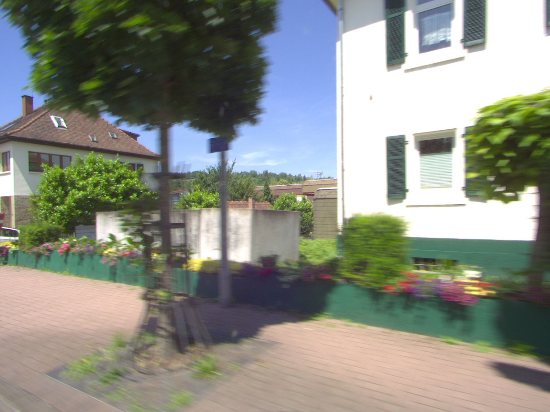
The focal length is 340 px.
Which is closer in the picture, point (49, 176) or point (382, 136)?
point (382, 136)

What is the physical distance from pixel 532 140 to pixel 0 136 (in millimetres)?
31408

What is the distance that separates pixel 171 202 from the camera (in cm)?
319

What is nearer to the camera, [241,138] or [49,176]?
[241,138]

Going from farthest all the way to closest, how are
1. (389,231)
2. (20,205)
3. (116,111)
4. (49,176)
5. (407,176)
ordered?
1. (20,205)
2. (49,176)
3. (407,176)
4. (389,231)
5. (116,111)

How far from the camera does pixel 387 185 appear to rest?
8.59 meters

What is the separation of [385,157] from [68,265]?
796cm

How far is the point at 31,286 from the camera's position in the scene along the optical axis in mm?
6596

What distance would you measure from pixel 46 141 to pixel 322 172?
4265 centimetres

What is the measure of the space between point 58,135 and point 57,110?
2552 centimetres

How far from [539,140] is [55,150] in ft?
88.5

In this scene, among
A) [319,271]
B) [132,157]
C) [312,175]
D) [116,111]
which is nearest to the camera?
[116,111]

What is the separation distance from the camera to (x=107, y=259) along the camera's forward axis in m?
6.52

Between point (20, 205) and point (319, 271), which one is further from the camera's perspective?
point (20, 205)

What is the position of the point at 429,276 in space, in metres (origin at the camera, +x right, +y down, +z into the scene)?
(3.24, 1.41, 6.94)

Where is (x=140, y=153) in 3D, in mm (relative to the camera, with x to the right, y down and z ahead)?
(-11251, -4230, 28664)

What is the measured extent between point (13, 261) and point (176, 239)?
8.65m

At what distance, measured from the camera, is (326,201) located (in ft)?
77.5

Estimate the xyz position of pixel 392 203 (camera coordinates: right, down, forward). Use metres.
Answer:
(3.04, -0.06, 8.66)

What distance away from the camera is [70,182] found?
19798 mm

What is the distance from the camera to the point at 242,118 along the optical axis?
3385 mm

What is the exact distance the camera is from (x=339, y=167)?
9515 millimetres

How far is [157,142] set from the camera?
3092mm
